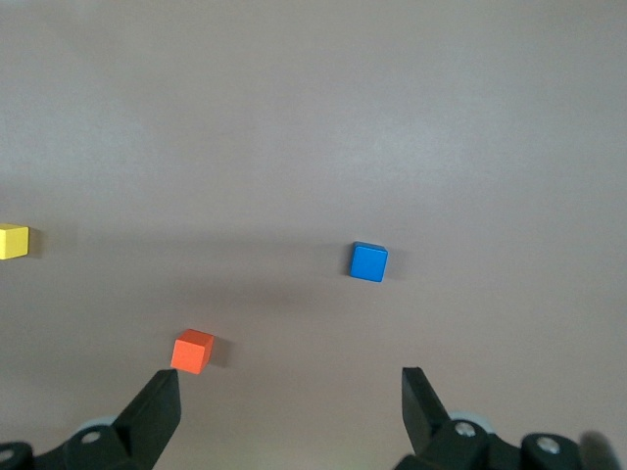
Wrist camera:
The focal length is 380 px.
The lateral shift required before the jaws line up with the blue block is 0.09 metres right.
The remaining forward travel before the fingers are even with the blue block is 0.41 metres.
